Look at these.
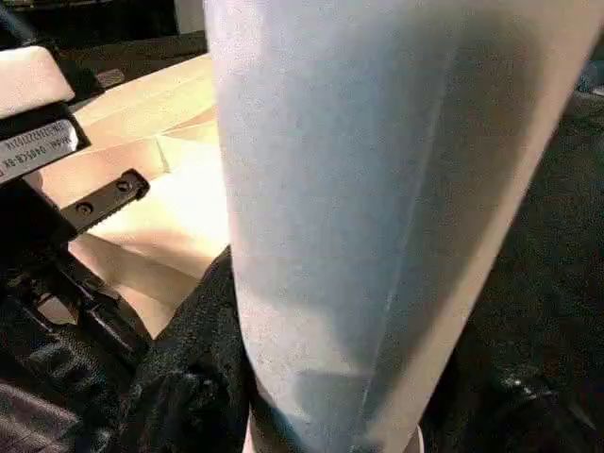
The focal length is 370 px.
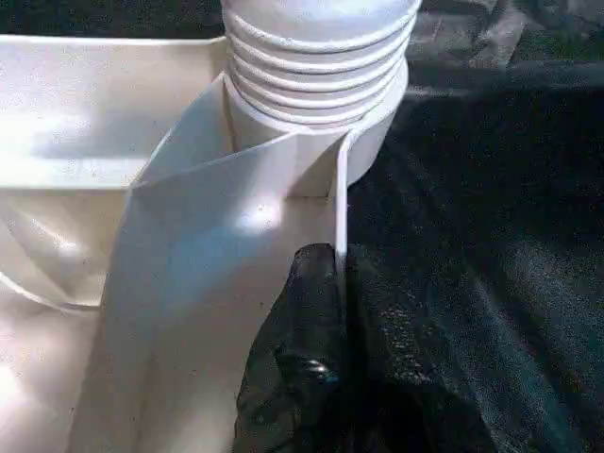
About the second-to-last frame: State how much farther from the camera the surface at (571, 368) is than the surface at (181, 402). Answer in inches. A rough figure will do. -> 5 inches
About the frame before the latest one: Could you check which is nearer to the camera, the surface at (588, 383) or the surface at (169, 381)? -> The surface at (169, 381)
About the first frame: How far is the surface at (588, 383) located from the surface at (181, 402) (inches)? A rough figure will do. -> 8 inches
